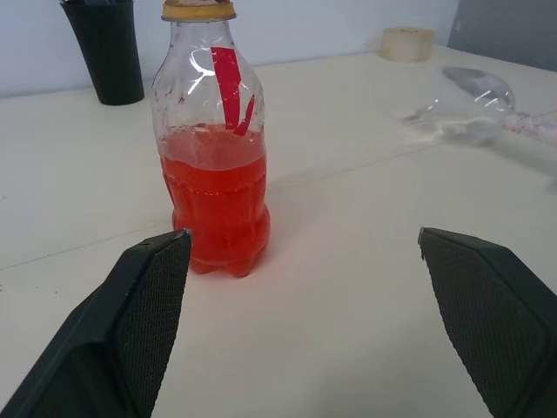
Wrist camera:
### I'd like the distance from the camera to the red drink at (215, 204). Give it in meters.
0.178 meters

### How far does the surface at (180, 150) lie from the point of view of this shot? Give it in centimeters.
16.5 centimeters

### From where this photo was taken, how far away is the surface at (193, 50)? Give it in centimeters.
14.8 centimeters

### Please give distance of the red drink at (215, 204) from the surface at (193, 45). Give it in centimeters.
7.5 centimeters

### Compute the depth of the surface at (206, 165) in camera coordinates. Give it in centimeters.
16.7 centimeters

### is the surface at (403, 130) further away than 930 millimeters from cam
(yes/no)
No

